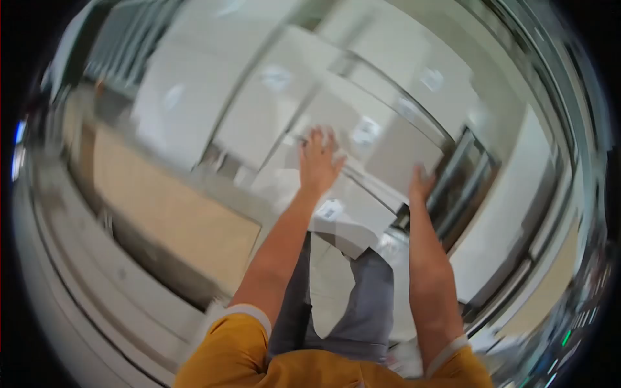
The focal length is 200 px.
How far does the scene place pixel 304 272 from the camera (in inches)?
21.71

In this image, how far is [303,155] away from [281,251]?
0.279 m

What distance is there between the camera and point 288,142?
55.9cm

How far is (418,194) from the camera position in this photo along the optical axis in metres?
0.489

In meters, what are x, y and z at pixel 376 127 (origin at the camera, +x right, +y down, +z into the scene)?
(0.178, -0.198, 0.541)

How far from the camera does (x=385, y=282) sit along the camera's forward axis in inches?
21.98

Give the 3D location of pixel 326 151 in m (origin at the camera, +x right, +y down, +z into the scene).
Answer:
(0.029, -0.119, 0.528)

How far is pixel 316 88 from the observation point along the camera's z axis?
513mm

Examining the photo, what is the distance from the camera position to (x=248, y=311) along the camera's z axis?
236mm

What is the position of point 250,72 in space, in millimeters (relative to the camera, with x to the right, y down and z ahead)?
(-189, -359, 476)

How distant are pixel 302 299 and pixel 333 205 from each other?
302mm

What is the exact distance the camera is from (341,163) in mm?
533

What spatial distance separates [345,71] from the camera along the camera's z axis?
1.647ft

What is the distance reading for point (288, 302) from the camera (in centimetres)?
43.8
